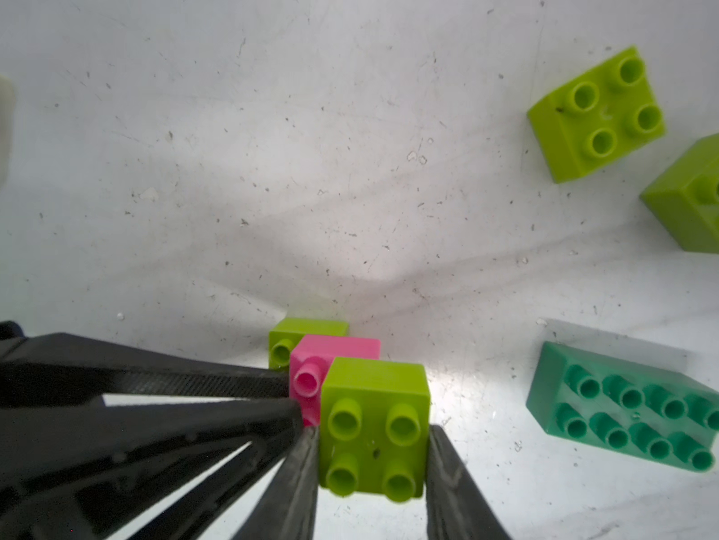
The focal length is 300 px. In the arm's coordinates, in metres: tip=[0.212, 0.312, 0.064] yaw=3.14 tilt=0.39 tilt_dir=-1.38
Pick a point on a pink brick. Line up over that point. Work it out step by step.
Pink brick: at (318, 349)
Spot straight below the gripper: (378, 441)
Offset right in the image ≈ -0.024 m
Offset up in the image ≈ 0.021 m
Image right, in the arm's axes = (cos(yaw), sin(yaw)) = (cos(3.14), sin(3.14)) = (-1.000, 0.002)
Image up, in the arm's axes = (-sin(yaw), cos(yaw)) = (-0.002, -1.000)
Move = offset right × image right + offset up × image up = -0.024 × (-1.000, 0.002) + 0.021 × (-0.002, -1.000) = (0.024, -0.021) m
Target = tip + move = (0.212, 0.312) + (0.024, -0.021) = (0.236, 0.291) m
Distance to move = √(0.024² + (-0.021)²) = 0.032 m
Lined up to begin with (within 0.02 m)? 0.032 ≥ 0.02, so no
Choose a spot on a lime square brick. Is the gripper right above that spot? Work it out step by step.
Lime square brick: at (375, 398)
Spot straight below the gripper: (378, 441)
Offset right in the image ≈ -0.001 m
Offset up in the image ≈ 0.017 m
Image right, in the arm's axes = (cos(yaw), sin(yaw)) = (cos(3.14), sin(3.14)) = (-1.000, 0.002)
Image up, in the arm's axes = (-sin(yaw), cos(yaw)) = (-0.002, -1.000)
Move = offset right × image right + offset up × image up = -0.001 × (-1.000, 0.002) + 0.017 × (-0.002, -1.000) = (0.001, -0.017) m
Target = tip + move = (0.212, 0.312) + (0.001, -0.017) = (0.213, 0.295) m
Distance to move = √(0.001² + (-0.017)²) = 0.017 m
Lined up (within 0.02 m)? 0.017 < 0.02, so yes
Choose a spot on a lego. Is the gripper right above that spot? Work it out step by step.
Lego: at (627, 407)
Spot straight below the gripper: (378, 441)
Offset right in the image ≈ 0.093 m
Offset up in the image ≈ 0.000 m
Image right, in the arm's axes = (cos(yaw), sin(yaw)) = (cos(3.14), sin(3.14)) = (-1.000, 0.002)
Image up, in the arm's axes = (-sin(yaw), cos(yaw)) = (-0.002, -1.000)
Move = offset right × image right + offset up × image up = 0.093 × (-1.000, 0.002) + 0.000 × (-0.002, -1.000) = (-0.093, 0.000) m
Target = tip + move = (0.212, 0.312) + (-0.093, 0.000) = (0.119, 0.312) m
Distance to move = √((-0.093)² + 0.000²) = 0.093 m
Lined up (within 0.02 m)? 0.093 ≥ 0.02, so no
